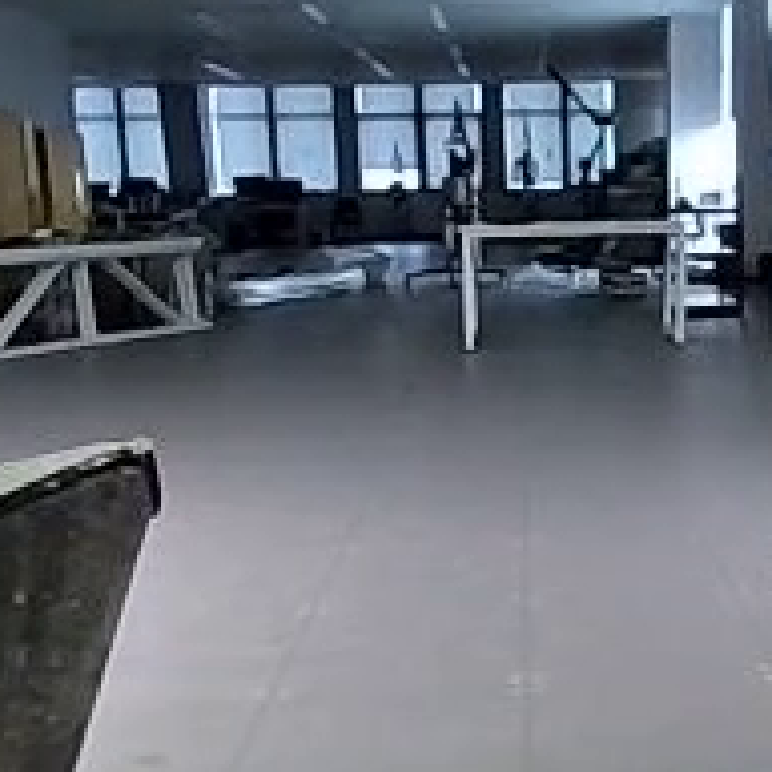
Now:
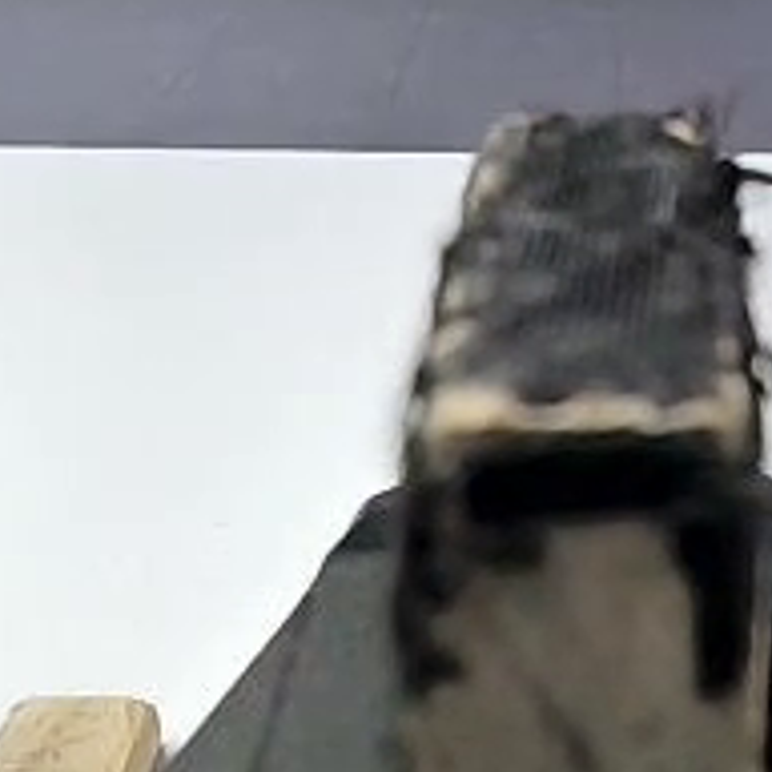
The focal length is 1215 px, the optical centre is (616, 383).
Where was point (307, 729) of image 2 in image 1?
out of view
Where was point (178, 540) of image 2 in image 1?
out of view
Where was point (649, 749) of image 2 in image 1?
out of view
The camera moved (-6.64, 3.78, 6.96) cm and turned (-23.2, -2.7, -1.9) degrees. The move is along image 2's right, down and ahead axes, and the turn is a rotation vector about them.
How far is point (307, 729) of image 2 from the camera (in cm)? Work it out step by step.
In image 1: out of view, so can't triangulate
Estimated depth ~ 6.8 cm
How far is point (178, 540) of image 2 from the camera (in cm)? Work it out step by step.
In image 1: out of view, so can't triangulate
Estimated depth ~ 24.2 cm
